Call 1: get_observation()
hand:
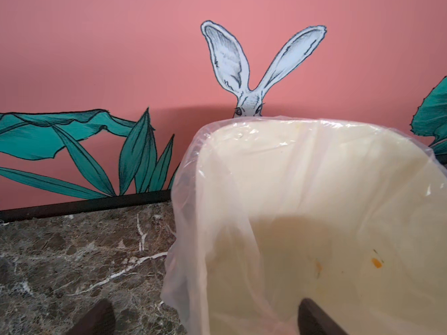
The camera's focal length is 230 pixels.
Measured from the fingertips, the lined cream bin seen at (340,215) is 0.260 m away.
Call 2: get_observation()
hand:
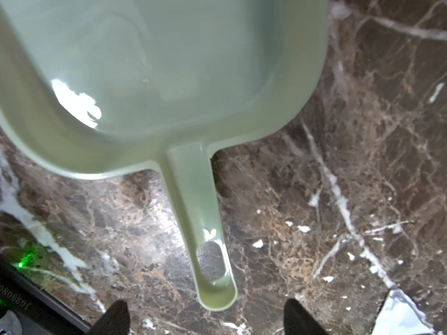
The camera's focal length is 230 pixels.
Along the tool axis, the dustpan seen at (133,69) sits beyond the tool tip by 0.047 m.
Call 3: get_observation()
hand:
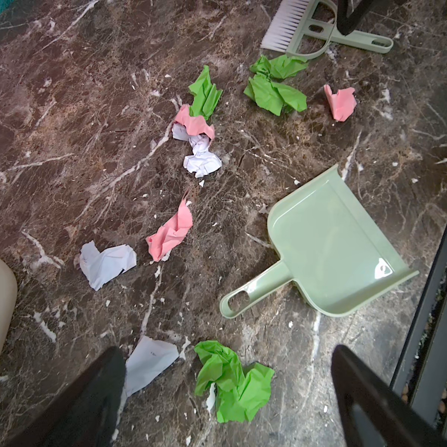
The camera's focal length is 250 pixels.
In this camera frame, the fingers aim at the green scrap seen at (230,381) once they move down.
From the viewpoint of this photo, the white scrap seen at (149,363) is 0.241 m away.
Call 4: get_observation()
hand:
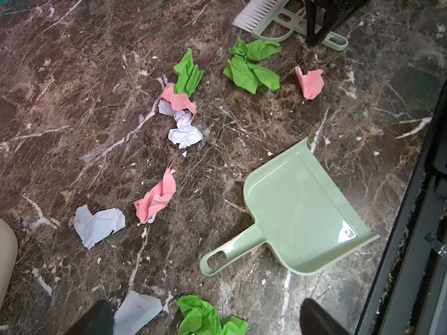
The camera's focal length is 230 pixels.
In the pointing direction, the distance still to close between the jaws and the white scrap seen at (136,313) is 0.094 m.
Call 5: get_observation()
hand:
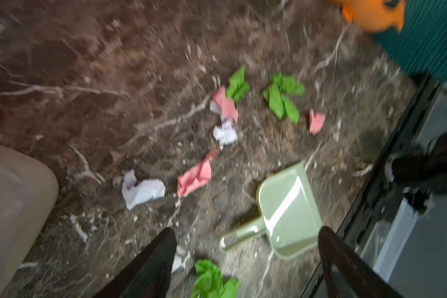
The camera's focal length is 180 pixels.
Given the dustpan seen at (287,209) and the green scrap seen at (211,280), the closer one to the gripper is the green scrap.
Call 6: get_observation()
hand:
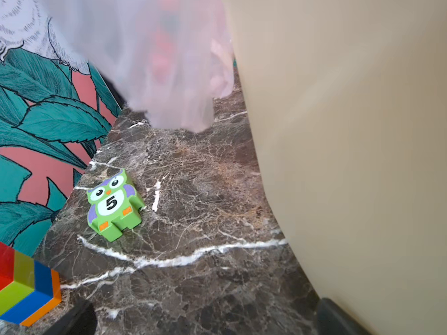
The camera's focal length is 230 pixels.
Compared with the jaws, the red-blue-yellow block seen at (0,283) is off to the left.
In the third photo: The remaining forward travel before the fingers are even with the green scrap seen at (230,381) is 0.069 m.
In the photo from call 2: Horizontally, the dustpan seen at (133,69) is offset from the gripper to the left.
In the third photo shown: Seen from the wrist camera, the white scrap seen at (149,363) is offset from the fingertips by 0.070 m left.
